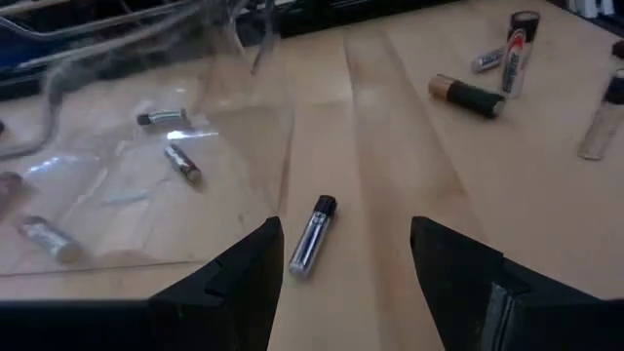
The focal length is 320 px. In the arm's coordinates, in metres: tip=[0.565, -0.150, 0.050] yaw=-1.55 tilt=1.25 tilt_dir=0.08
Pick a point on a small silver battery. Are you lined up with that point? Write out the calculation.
Small silver battery: at (304, 254)
Where the gripper would land, going straight down: (353, 290)
Error right in the image ≈ -0.020 m
Error up in the image ≈ 0.015 m
Image right, in the arm's axes = (cos(yaw), sin(yaw)) = (cos(-1.55), sin(-1.55)) = (0.021, -1.000)
Image up, in the arm's axes = (-sin(yaw), cos(yaw)) = (1.000, 0.021)
Move = error right × image right + error up × image up = -0.020 × (0.021, -1.000) + 0.015 × (1.000, 0.021) = (0.015, 0.020) m
Target = tip + move = (0.565, -0.150) + (0.015, 0.020) = (0.580, -0.130) m
Length of the move = √(0.015² + 0.020²) = 0.025 m
Lined up (within 0.02 m)? 0.025 ≥ 0.02, so no
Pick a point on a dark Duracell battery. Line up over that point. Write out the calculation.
Dark Duracell battery: at (469, 97)
Where the gripper would land, going straight down: (353, 290)
Error right in the image ≈ 0.086 m
Error up in the image ≈ 0.113 m
Image right, in the arm's axes = (cos(yaw), sin(yaw)) = (cos(-1.55), sin(-1.55)) = (0.021, -1.000)
Image up, in the arm's axes = (-sin(yaw), cos(yaw)) = (1.000, 0.021)
Move = error right × image right + error up × image up = 0.086 × (0.021, -1.000) + 0.113 × (1.000, 0.021) = (0.115, -0.084) m
Target = tip + move = (0.565, -0.150) + (0.115, -0.084) = (0.680, -0.234) m
Length of the move = √(0.115² + (-0.084)²) = 0.142 m
Lined up before the move (within 0.02 m)? 0.142 ≥ 0.02, so no
